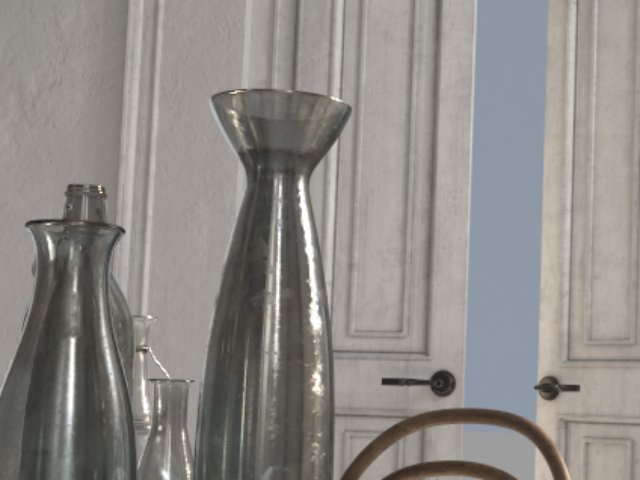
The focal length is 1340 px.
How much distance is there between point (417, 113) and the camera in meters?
4.22

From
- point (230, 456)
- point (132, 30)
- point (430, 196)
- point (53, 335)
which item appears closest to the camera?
point (53, 335)

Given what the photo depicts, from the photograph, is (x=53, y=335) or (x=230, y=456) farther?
(x=230, y=456)

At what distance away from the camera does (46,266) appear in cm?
90

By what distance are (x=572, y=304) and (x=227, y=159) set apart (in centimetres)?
122

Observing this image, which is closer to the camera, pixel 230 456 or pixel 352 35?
pixel 230 456

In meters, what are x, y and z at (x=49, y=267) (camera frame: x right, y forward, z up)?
(-0.17, 0.90, -0.02)

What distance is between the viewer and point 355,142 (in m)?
4.30

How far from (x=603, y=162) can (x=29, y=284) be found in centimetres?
198

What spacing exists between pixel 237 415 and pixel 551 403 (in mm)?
3368

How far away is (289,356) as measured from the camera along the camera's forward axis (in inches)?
40.8

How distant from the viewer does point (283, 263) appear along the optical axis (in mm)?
1054

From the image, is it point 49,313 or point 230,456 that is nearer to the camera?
point 49,313

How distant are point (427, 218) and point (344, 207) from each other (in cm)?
29

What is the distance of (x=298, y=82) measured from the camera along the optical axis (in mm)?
4380

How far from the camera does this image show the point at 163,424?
115cm

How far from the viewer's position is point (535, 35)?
44103 millimetres

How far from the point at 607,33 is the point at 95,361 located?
3663 millimetres

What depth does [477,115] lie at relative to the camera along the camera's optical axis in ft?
148

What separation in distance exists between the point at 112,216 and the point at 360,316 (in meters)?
0.95

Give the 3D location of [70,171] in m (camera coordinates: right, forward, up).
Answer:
(-0.84, 4.69, 0.23)

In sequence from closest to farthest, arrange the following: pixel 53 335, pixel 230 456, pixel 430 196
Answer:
pixel 53 335, pixel 230 456, pixel 430 196

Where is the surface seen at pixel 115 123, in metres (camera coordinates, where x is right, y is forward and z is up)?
(-0.68, 4.63, 0.39)
